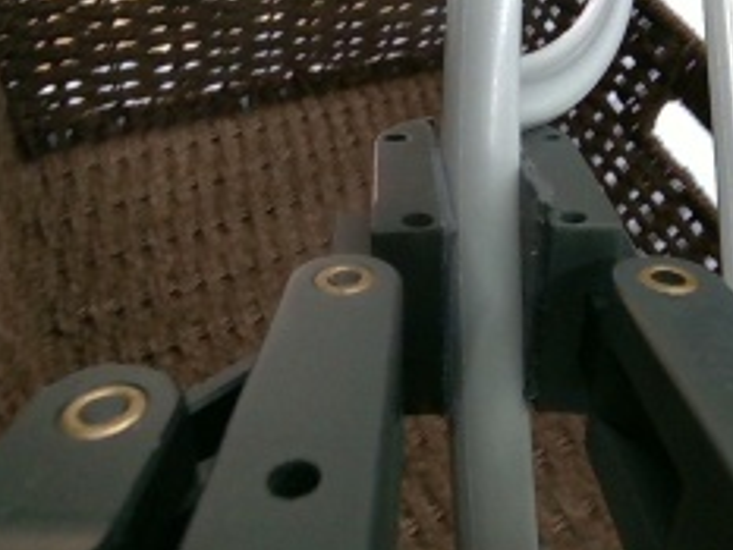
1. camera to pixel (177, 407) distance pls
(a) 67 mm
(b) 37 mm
a
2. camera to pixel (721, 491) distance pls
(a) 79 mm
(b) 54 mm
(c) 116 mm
b
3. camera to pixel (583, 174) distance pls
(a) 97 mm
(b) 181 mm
a
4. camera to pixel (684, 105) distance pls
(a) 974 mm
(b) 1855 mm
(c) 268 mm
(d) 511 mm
c
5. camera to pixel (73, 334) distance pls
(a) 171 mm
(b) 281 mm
b
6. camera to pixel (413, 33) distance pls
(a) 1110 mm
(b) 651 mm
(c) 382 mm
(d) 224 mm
c
